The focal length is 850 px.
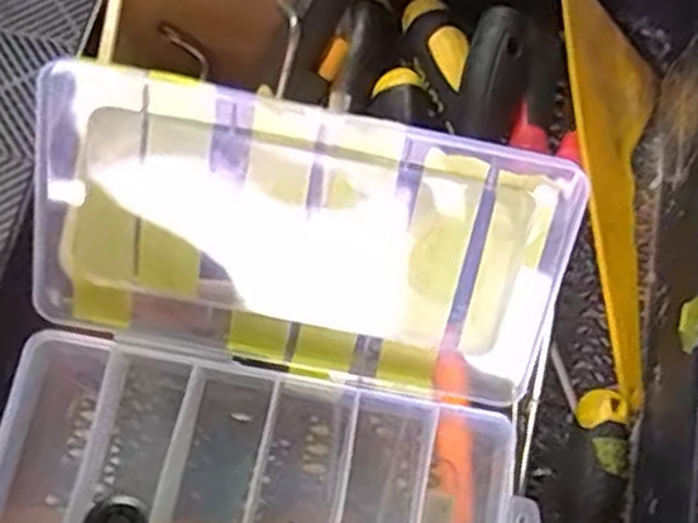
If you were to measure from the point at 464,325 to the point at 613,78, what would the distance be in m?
0.18

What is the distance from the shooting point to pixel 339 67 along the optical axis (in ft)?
1.28

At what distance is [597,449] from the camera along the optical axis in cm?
39.2

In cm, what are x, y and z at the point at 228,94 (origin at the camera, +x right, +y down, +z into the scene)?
(-4.3, -6.0, 30.9)

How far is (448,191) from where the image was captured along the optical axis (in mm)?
318

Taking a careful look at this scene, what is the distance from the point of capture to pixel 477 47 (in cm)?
44.3

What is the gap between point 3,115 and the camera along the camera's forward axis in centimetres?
123.5

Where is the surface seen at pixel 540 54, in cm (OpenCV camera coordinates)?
(10.6, -11.3, 46.5)

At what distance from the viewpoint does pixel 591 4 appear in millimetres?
438

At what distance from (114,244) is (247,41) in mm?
146

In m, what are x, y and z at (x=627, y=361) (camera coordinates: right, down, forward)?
(0.140, 0.050, 0.416)

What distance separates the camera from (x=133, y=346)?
346 millimetres

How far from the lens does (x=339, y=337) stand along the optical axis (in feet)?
1.15

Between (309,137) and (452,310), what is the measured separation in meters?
0.09

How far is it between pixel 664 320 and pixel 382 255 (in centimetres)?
17.8

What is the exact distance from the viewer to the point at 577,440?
40.2cm

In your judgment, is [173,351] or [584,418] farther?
[584,418]

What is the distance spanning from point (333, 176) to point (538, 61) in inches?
7.83

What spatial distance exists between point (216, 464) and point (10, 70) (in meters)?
1.01
